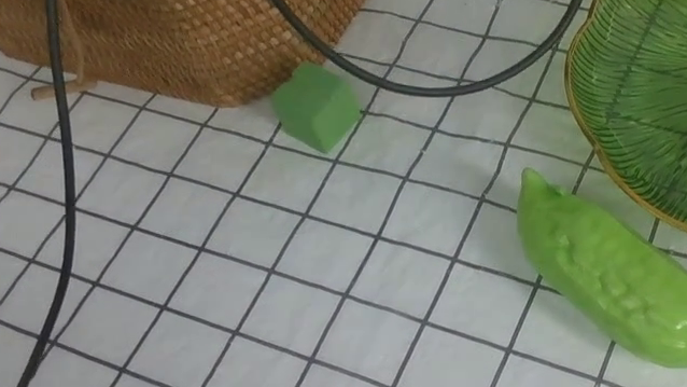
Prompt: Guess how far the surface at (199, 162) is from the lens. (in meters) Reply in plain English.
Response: Along the camera's viewing axis, the surface at (199, 162) is 0.618 m out.

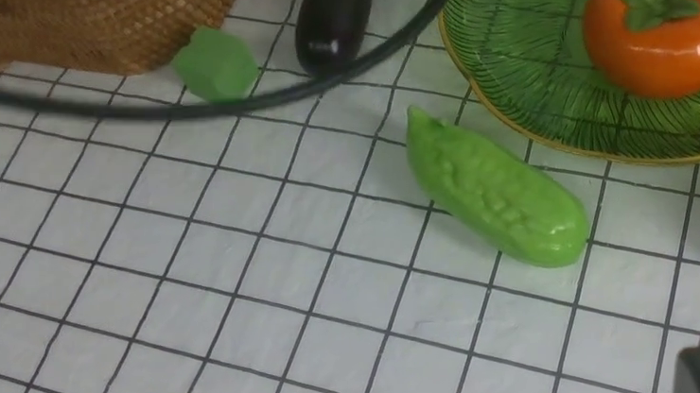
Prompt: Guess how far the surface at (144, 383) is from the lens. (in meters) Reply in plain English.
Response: Along the camera's viewing axis, the surface at (144, 383) is 0.495 m out.

